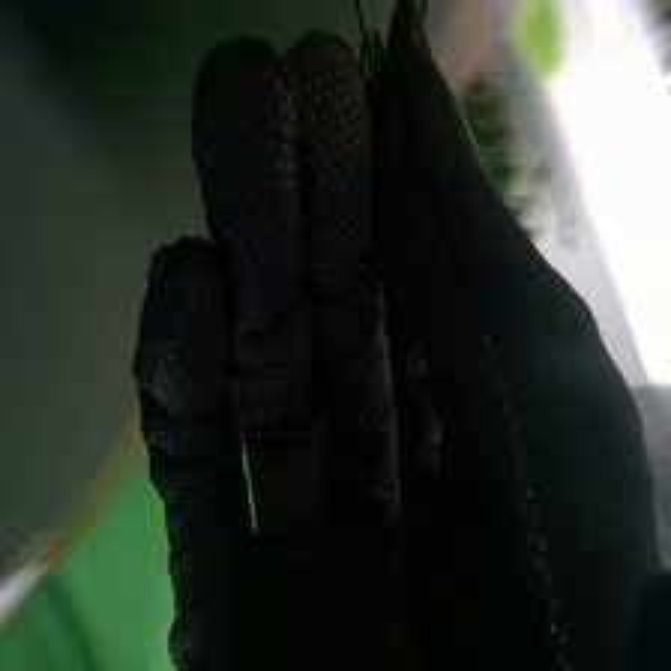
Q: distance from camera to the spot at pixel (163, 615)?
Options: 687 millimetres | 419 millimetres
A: 419 millimetres
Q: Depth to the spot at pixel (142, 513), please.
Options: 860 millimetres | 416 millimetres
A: 416 millimetres
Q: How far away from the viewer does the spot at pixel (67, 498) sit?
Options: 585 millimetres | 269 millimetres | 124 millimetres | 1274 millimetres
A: 269 millimetres
